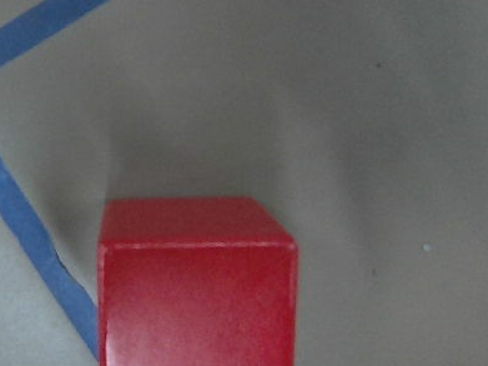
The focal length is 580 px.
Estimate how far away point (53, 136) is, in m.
0.182
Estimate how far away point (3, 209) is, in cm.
18.5
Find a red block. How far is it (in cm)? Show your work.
Location: (199, 272)
Edges: (100, 311), (293, 311)
Size in the image = 293 - 100 = 193 px
Real size ≈ 4.8 cm
Distance = focal length * real size / size in the image = 580 * 4.8 / 193 = 14.4 cm
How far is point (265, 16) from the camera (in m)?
0.178
